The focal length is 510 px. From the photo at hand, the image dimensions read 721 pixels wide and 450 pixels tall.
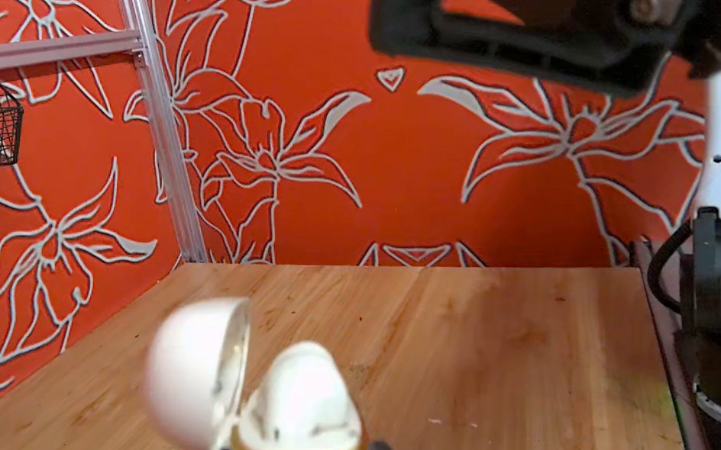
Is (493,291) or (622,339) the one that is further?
(493,291)

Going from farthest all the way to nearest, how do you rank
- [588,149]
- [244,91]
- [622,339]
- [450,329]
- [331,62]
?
[244,91], [331,62], [588,149], [450,329], [622,339]

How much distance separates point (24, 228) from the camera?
675 mm

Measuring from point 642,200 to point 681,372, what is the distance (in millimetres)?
283

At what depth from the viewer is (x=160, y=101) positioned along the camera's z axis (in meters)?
0.894

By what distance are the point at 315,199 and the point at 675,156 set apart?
1.651 ft

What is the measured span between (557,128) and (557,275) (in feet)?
0.601

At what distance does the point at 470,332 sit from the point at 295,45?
1.562ft

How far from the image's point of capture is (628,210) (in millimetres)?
729

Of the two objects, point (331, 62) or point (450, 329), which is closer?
point (450, 329)

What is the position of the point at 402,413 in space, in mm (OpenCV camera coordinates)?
(35, 158, 495)

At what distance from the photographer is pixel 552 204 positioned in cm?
75.6

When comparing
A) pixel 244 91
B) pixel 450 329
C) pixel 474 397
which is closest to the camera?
pixel 474 397

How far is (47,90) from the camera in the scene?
70.3cm

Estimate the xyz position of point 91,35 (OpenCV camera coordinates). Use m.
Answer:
(-0.430, -0.284, 0.750)

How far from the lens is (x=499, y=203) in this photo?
77.9 cm

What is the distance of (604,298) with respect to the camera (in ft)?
2.028

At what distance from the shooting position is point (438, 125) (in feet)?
2.511

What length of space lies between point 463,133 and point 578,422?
0.406 metres

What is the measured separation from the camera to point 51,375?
63.8 centimetres

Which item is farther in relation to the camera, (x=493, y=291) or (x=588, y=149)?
(x=588, y=149)

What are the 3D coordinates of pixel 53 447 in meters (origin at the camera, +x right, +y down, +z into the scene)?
(-0.319, 0.214, 0.512)

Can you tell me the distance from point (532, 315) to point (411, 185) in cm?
27.6
